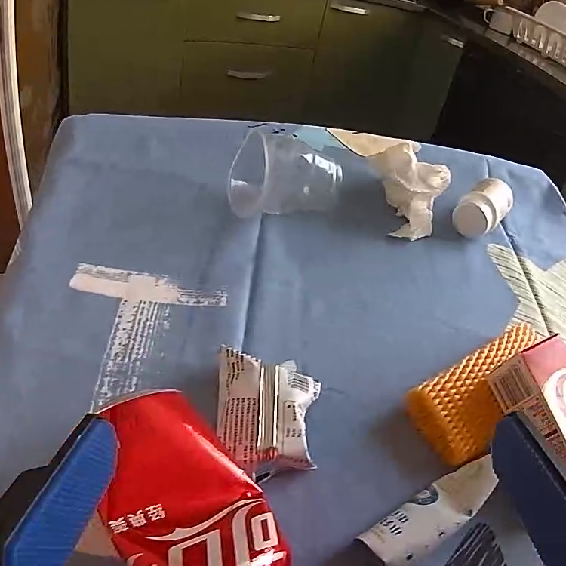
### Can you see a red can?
yep

